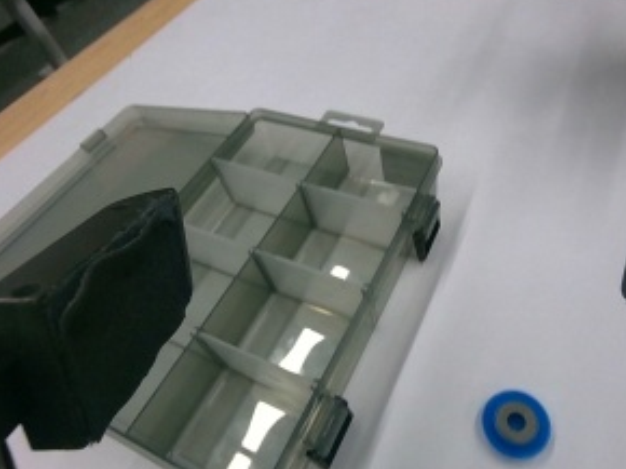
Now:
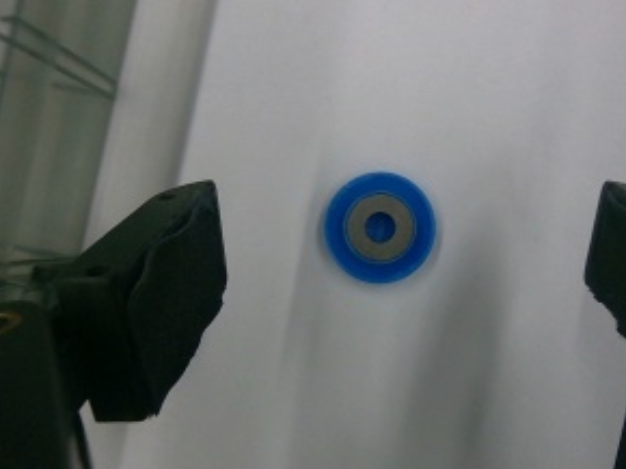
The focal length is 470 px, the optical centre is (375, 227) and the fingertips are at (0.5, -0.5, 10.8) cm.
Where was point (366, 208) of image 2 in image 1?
[509, 407]
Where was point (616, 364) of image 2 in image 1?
out of view
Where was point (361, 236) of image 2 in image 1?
[505, 424]
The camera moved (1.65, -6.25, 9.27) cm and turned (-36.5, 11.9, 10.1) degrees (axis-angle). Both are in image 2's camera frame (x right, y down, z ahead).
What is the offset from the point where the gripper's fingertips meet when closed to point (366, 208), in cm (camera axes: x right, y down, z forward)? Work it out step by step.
Same point in image 1: (509, 407)
Lens distortion: small
With the camera's turn undone = (509, 407) rotated by (36.5, -11.9, -10.1) degrees = (405, 79)
Shift in y = 79 - 208 = -129 px
Pixels from centre = 79 - 227 = -148 px
Depth = (focal length * move down - pixels from centre * move ahead) / shift = (470 * (-6.25) - (-148) * 9.27) / (-129) = (-2937.5 - (-1371.96)) / (-129) = -1565.54 / (-129) = 12.1 cm
Right of the camera = (x - centre x) * depth / focal length = (366 - 375) * 12.1 / 470 = -0.2 cm
Down from the camera = (y - centre y) * depth / focal length = (208 - 227) * 12.1 / 470 = -0.5 cm
From the fingertips = (right, down, depth) - fingertips = (-0.2, -0.5, 12.1) - (0.5, -0.5, 10.8) = (-0.7, 0.0, 1.3) cm
Is that point where the fingertips would close? maybe
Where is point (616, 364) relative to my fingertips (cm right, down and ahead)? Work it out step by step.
Same point in image 1: out of view, so can't triangulate
Depth by eye ~ 13.3 cm
Right of the camera = (x - centre x) * depth / focal length = (616 - 375) * 13.3 / 470 = 6.8 cm
Down from the camera = (y - centre y) * depth / focal length = (364 - 227) * 13.3 / 470 = 3.9 cm
From the fingertips = (right, down, depth) - fingertips = (6.8, 3.9, 13.3) - (0.5, -0.5, 10.8) = (6.3, 4.4, 2.5) cm
Is that point where the fingertips would close? no
